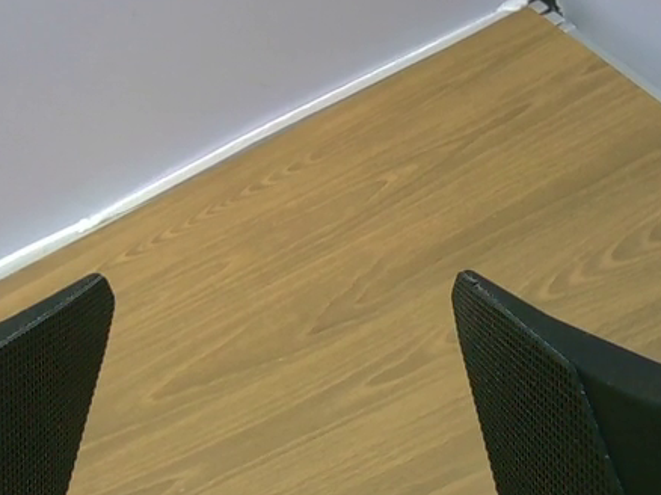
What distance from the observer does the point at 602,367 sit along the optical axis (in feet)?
0.292

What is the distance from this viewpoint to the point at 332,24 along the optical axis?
57.2 centimetres

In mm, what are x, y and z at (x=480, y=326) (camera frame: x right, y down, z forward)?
(32, 17, 132)

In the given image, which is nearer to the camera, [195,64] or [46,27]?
[46,27]

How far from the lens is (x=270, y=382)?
422 mm

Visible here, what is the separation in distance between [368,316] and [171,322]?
0.175 m

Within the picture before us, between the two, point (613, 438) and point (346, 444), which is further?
point (346, 444)

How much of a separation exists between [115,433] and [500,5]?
54.2 cm

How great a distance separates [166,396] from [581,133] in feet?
1.225

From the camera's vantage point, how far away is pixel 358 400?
1.279ft

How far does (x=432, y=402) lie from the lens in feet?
1.219

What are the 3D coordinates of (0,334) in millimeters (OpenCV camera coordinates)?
(-59, 15, 103)

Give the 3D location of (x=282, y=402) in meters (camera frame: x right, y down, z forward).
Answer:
(-0.033, 0.105, 0.409)

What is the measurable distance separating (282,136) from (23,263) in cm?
32.0

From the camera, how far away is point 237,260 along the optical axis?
0.510 metres

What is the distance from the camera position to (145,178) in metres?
0.635

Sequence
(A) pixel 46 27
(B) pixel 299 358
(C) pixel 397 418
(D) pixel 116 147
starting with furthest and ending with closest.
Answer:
(D) pixel 116 147 > (A) pixel 46 27 > (B) pixel 299 358 > (C) pixel 397 418

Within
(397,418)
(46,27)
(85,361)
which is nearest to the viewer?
(85,361)

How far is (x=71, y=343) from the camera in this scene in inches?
4.87

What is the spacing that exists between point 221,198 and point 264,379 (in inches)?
8.32

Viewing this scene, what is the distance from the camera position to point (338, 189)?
0.517 metres

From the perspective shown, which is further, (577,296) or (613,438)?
(577,296)

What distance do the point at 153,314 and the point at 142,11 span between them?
0.271m
